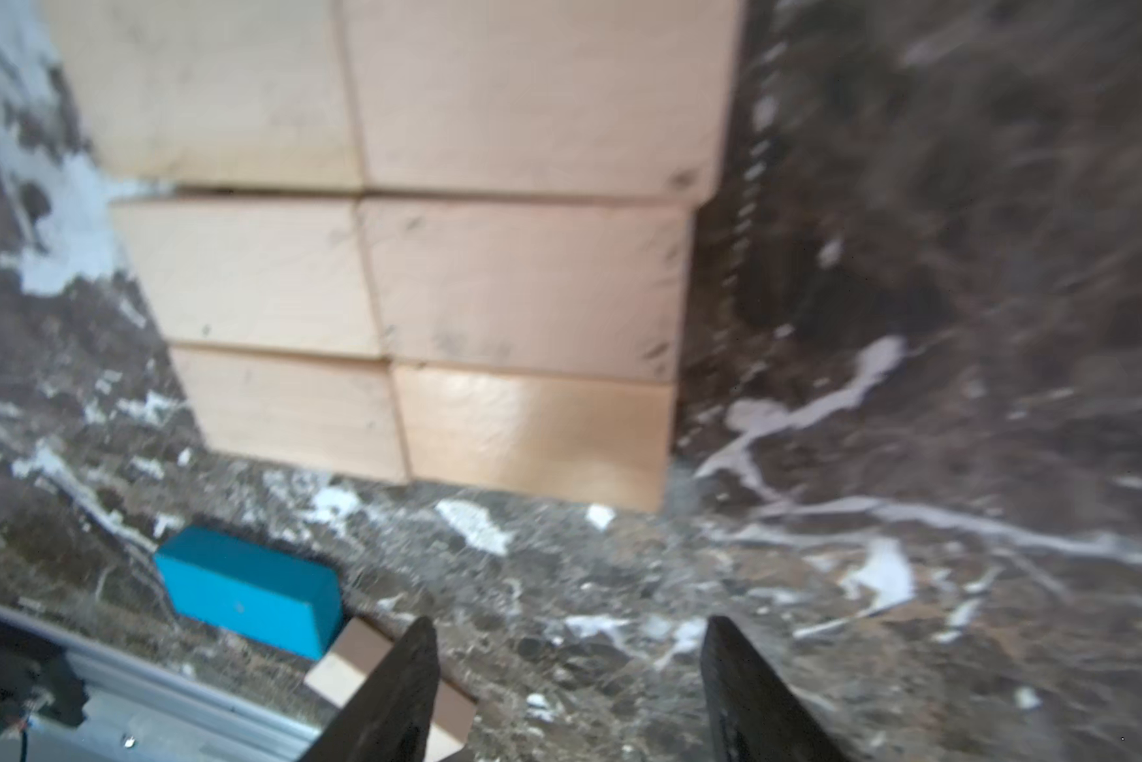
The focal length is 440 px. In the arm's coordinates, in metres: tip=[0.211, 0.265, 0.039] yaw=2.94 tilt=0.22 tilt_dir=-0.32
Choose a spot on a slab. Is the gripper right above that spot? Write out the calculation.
Slab: at (422, 270)
Spot straight below the gripper: (595, 539)
Offset right in the image: about -0.033 m
Offset up in the image: about 0.070 m
Image right, in the arm's axes = (cos(yaw), sin(yaw)) = (cos(2.94), sin(2.94)) = (-0.980, 0.200)
Image up, in the arm's axes = (-sin(yaw), cos(yaw)) = (-0.200, -0.980)
Move = offset right * image right + offset up * image up = -0.033 * (-0.980, 0.200) + 0.070 * (-0.200, -0.980) = (0.018, -0.075) m
Goal = tip + move = (0.211, 0.265) + (0.018, -0.075) = (0.229, 0.190) m
Length of the move = sqrt(0.018^2 + (-0.075)^2) = 0.077 m
Lined up (within 0.02 m)? 0.077 >= 0.02, so no
